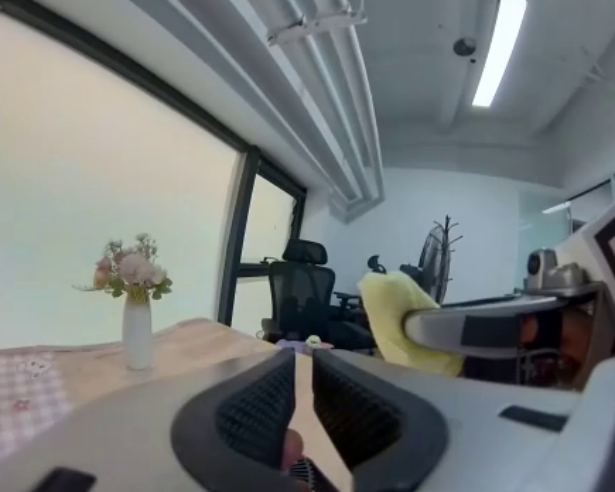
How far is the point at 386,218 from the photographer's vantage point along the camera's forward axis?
2892 millimetres

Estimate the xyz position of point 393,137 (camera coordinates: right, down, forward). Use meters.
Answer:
(1.345, -1.690, 2.990)

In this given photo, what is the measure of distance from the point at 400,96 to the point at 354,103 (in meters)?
2.052

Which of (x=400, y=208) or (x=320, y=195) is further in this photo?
(x=400, y=208)

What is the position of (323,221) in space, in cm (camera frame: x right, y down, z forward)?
(16.5, -26.3, 224.4)

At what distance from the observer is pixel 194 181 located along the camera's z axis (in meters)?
1.123

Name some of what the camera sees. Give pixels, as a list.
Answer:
- fan (313, 487)

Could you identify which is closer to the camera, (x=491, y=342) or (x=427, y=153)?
(x=491, y=342)

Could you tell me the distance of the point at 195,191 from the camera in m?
1.140

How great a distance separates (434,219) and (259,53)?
2.746 meters

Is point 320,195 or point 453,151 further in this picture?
point 453,151

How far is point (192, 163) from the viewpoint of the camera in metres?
1.086

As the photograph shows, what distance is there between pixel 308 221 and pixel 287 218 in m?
0.266

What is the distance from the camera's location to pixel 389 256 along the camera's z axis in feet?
9.209

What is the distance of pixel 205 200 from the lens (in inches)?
47.93

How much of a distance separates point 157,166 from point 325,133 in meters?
1.198

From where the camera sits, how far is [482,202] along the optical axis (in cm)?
241.7

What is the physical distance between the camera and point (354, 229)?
3.042m
